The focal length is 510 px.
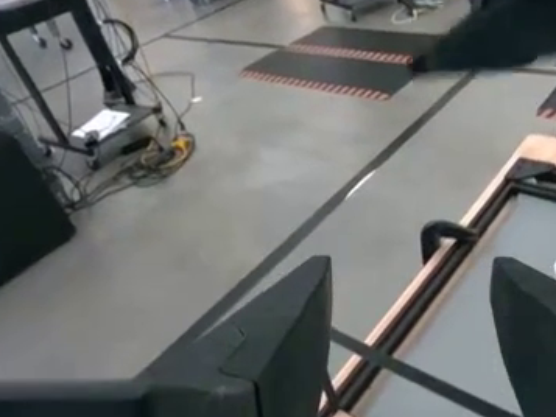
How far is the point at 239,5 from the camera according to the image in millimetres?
5117

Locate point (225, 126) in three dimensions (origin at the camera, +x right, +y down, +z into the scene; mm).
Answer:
(-307, -496, 3141)

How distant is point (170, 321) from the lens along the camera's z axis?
198.1 centimetres

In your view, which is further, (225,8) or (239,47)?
(225,8)

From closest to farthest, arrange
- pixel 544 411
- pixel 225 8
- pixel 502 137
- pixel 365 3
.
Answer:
pixel 544 411 < pixel 502 137 < pixel 365 3 < pixel 225 8

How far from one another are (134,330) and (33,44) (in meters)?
3.267

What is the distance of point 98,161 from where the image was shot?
10.235ft

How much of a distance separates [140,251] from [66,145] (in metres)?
1.123

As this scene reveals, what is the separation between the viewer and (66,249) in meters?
2.595

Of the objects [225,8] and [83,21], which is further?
[225,8]

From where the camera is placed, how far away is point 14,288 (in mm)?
2461

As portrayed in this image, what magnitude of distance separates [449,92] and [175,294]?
5.831ft

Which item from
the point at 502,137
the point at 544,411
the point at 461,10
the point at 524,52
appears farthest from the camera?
the point at 461,10

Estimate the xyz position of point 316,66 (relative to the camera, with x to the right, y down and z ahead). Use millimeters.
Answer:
(272, -980, 3451)

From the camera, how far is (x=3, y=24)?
2.727 meters

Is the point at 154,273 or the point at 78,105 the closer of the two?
the point at 154,273

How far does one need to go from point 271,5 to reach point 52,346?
3770mm

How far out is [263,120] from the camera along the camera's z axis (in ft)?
9.995

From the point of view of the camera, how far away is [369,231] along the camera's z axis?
200.5 cm

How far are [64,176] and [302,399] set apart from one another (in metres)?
3.118

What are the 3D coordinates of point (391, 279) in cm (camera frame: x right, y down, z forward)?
(40.7, 25.4, 177.4)

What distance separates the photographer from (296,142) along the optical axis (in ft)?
8.975

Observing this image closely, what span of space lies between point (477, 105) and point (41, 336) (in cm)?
223.2
